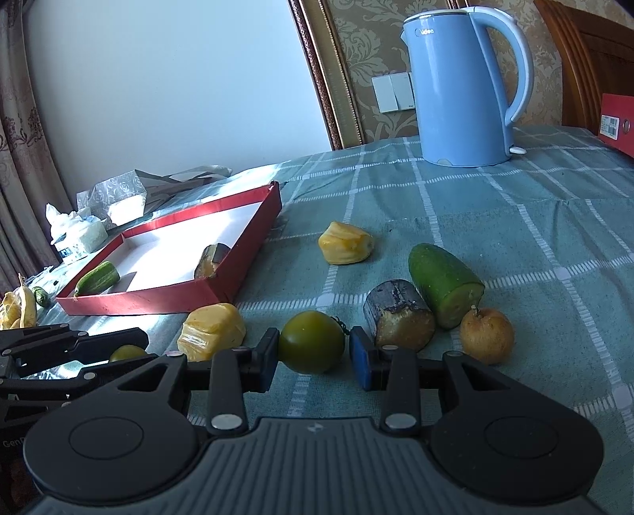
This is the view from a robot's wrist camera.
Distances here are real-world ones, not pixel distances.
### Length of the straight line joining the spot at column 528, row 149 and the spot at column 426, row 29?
~248 mm

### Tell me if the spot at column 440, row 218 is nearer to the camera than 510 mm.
Yes

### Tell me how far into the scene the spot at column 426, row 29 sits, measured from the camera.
~283 mm

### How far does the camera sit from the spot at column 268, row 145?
~764 mm

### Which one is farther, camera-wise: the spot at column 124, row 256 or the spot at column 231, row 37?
The spot at column 231, row 37

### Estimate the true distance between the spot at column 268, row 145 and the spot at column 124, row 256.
~497 mm

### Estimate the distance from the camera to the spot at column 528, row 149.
~363 mm

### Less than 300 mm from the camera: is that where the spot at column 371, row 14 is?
No

